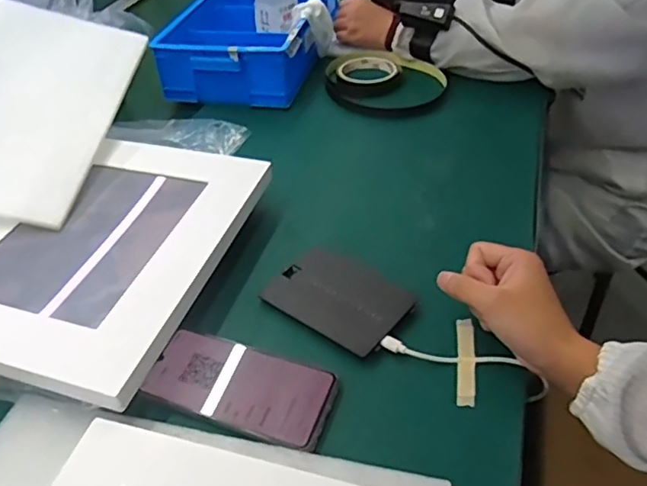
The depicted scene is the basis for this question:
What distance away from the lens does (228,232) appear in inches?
20.05

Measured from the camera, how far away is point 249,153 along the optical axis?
671 millimetres

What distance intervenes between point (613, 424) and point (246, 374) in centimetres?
26.0

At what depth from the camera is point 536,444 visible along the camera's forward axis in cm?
74.2

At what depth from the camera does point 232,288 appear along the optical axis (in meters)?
0.514

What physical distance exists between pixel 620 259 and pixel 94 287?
80.8 centimetres

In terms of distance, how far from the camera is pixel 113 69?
25.10 inches

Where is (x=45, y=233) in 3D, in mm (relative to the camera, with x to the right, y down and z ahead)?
(-262, -9, 514)

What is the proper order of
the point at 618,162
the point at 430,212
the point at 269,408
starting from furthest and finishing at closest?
the point at 618,162 > the point at 430,212 > the point at 269,408

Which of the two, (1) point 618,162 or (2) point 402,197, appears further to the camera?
(1) point 618,162

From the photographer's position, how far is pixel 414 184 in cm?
63.7

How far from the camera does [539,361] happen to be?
16.72 inches

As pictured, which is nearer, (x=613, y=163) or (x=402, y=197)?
(x=402, y=197)

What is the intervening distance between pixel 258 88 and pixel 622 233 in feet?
1.962

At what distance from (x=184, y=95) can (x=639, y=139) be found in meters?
0.637

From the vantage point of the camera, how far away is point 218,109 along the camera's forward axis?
0.811 metres

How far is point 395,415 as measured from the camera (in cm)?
41.8

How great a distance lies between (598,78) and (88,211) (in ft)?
2.107

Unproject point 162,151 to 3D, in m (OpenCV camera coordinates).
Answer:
(-0.179, -0.101, 0.617)

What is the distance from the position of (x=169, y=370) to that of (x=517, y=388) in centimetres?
27.0

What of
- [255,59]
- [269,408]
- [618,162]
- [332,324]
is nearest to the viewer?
[269,408]

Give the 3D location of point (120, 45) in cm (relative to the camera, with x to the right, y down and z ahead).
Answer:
(-23.9, -23.2, 65.6)

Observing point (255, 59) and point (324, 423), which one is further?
point (255, 59)
